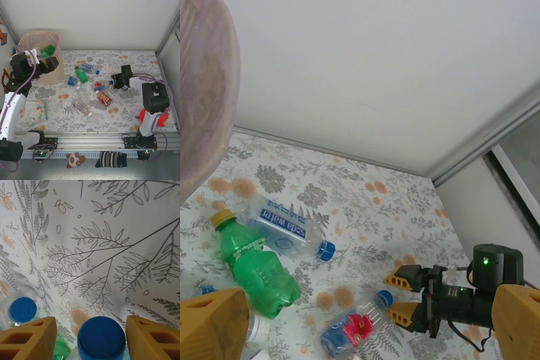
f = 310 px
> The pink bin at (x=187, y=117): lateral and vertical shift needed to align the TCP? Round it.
13 cm to the left, 2 cm up.
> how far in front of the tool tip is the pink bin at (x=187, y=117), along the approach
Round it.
Around 15 cm.
